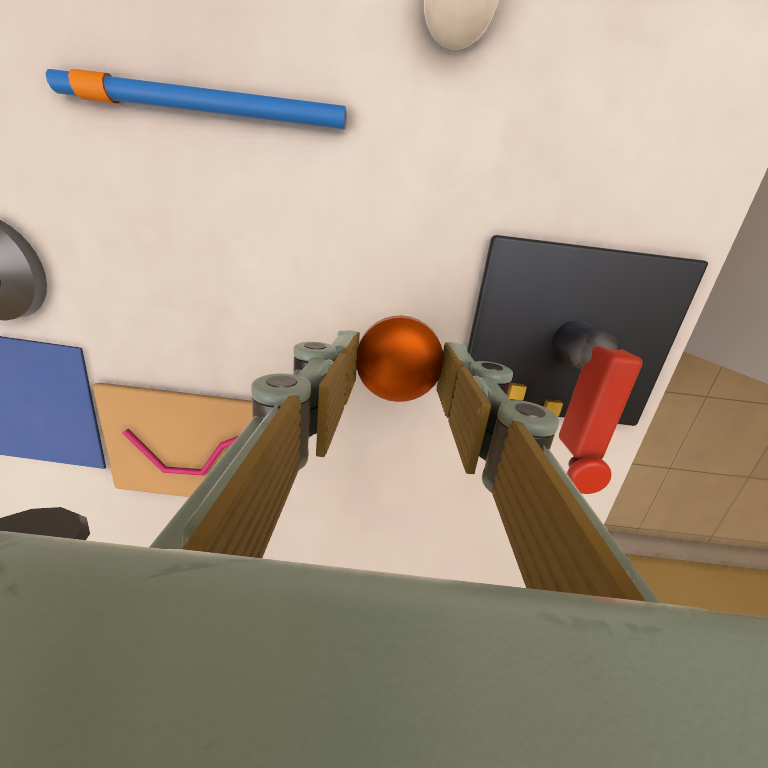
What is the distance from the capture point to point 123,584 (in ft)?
0.090

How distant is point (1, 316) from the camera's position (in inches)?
10.53

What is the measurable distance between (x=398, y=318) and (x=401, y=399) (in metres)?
0.051

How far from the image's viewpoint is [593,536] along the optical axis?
7.2 cm

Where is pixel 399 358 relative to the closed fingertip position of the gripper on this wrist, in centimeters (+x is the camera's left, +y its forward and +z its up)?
(0.0, 0.6, 0.9)

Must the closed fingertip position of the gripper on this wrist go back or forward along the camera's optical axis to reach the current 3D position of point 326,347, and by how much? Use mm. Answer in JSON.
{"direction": "back", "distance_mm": 26}

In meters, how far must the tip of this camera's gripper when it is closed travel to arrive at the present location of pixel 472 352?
0.093

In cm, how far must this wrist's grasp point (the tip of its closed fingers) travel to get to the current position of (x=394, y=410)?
10.3

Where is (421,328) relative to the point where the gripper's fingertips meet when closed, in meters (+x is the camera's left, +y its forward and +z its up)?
(-0.013, 0.005, 0.027)

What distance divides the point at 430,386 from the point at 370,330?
51 mm

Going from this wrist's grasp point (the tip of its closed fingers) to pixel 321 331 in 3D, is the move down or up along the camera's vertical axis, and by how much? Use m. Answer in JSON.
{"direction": "up", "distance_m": 0.036}

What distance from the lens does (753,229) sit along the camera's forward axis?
20.74 inches

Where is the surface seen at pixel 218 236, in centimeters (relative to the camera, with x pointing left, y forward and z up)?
(11.9, 25.2, 10.6)

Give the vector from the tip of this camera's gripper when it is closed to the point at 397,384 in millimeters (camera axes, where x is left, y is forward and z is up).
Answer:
(1, 12, -6)

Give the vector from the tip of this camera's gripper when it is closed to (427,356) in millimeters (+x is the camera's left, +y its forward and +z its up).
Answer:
(-17, 6, 11)

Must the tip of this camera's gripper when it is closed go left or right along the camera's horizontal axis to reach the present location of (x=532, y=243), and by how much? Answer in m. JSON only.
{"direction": "right", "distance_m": 0.092}

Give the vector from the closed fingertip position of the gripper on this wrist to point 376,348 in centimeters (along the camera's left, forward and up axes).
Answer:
(1.3, 0.5, 1.5)

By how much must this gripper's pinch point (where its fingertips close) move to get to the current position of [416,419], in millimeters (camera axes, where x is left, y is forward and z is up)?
(-19, 101, -36)

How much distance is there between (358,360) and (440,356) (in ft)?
0.163

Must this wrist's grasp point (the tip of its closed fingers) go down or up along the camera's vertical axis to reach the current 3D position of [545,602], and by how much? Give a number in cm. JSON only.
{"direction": "down", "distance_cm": 2.5}
